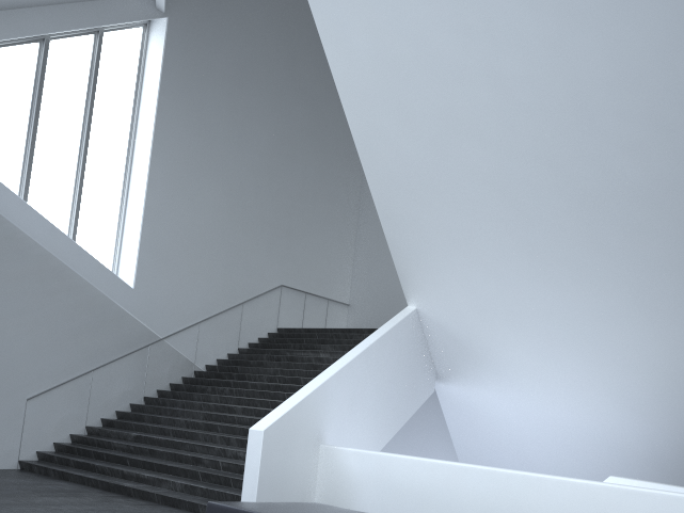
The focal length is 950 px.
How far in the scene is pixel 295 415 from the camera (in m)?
13.2

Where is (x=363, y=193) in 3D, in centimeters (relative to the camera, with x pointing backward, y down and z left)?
(-2751, -181, -63)

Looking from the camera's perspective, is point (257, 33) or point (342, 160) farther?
point (342, 160)

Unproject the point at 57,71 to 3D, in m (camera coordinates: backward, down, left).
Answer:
(-18.91, -3.56, 5.52)

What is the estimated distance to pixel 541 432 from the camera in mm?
17696

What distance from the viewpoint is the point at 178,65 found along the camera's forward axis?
2098 cm

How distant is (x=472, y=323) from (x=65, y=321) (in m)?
7.71

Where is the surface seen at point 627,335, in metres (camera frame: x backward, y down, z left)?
(-13.60, 1.15, -4.17)

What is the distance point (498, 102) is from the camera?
12.2 meters

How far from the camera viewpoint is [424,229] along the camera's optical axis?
620 inches

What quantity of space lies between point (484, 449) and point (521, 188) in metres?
8.75

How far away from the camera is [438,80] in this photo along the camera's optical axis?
12.8 m

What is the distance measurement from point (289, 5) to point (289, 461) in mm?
14704

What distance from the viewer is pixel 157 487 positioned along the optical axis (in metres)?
14.5

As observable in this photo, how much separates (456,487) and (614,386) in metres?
4.10

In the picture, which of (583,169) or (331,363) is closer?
(583,169)

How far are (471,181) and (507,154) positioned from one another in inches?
44.5

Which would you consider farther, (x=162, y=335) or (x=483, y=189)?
(x=162, y=335)

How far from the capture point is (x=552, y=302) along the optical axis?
1444 centimetres

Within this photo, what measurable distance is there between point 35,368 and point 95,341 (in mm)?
1523

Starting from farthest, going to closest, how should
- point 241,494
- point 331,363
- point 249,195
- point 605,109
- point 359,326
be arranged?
point 359,326 > point 249,195 > point 331,363 > point 241,494 > point 605,109

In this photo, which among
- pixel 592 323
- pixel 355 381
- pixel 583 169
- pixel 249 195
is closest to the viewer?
pixel 583 169

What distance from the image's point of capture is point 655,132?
1064cm
